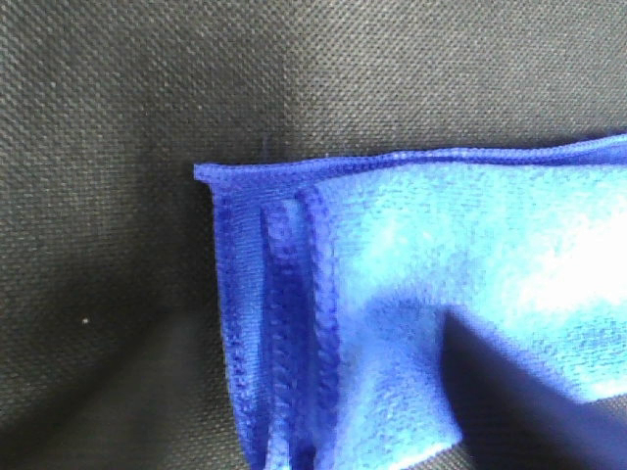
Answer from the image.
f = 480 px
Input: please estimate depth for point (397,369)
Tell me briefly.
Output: That's 4.6 inches.
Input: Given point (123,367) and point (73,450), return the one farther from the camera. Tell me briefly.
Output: Point (123,367) is further.
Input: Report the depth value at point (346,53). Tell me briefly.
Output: 5.6 inches or so.
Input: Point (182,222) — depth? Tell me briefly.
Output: Somewhere near 5.3 inches.
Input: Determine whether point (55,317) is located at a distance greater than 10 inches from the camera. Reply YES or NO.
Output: NO.
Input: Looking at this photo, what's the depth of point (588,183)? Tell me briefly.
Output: Its depth is about 5.5 inches.
